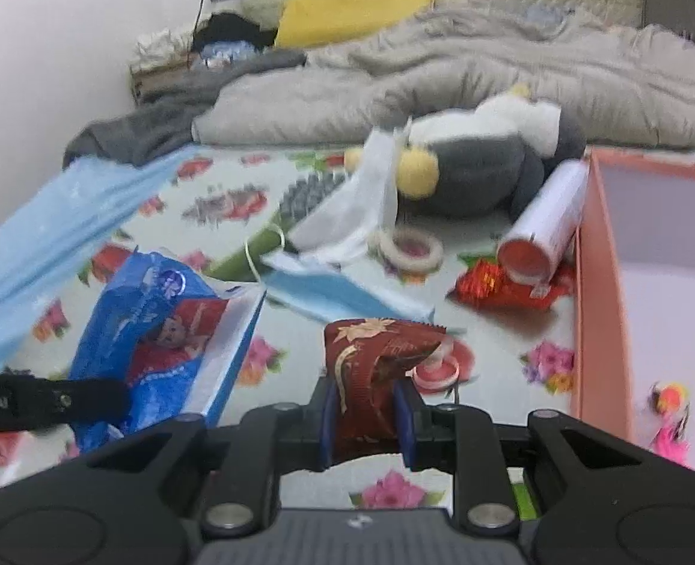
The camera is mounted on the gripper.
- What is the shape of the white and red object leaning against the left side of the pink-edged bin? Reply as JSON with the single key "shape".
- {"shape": "cylinder"}
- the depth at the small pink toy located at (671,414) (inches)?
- About 9.8 inches.
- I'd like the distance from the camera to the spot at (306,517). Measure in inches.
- About 2.3 inches.
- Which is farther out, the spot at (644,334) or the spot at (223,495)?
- The spot at (644,334).
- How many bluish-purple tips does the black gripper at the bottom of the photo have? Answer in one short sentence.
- The gripper has two bluish-purple tips.
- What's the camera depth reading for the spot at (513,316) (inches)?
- About 15.0 inches.
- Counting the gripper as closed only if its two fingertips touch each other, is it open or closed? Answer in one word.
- Open
